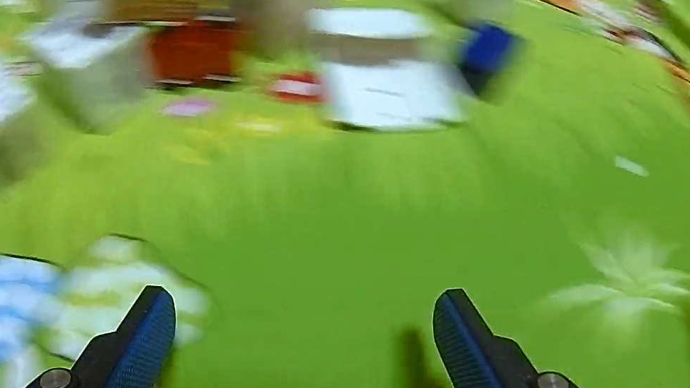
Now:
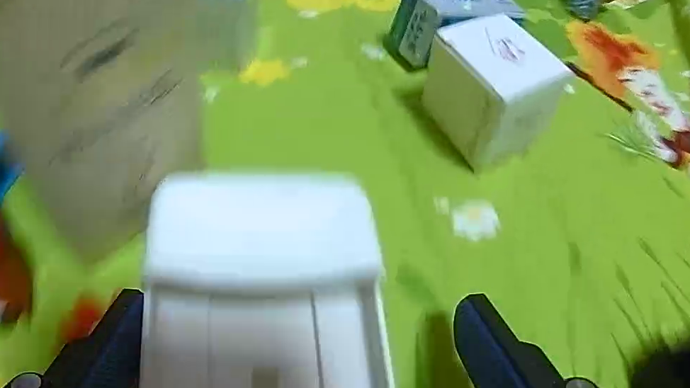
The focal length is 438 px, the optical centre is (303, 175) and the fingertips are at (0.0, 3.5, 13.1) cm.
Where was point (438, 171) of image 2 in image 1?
[454, 29]
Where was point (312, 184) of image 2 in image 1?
[387, 10]
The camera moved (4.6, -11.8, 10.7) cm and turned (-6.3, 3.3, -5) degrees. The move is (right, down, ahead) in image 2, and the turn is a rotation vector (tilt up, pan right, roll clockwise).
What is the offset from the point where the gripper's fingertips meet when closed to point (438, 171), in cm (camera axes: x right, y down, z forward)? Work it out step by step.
Match in image 1: (454, 29)
Lens distortion: too large to triangulate
Depth ≈ 16.1 cm
Right of the camera ≈ 5.2 cm
Down from the camera ≈ -0.1 cm
Offset = (right, down, depth) − fingertips = (5.2, -0.1, 16.1) − (0.0, 3.5, 13.1) = (5.2, -3.6, 3.0) cm
Between the fingers? no
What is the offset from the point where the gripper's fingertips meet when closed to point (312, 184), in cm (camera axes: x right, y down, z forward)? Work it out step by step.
Match in image 1: (387, 10)
Lens distortion: too large to triangulate
Depth ≈ 12.1 cm
Right of the camera = (x − centre x) × depth ÷ focal length = (312 − 303) × 12.1 ÷ 438 = 0.2 cm
Down from the camera = (y − centre y) × depth ÷ focal length = (184 − 175) × 12.1 ÷ 438 = 0.2 cm
Offset = (right, down, depth) − fingertips = (0.2, 0.2, 12.1) − (0.0, 3.5, 13.1) = (0.2, -3.3, -1.0) cm
Between the fingers? no
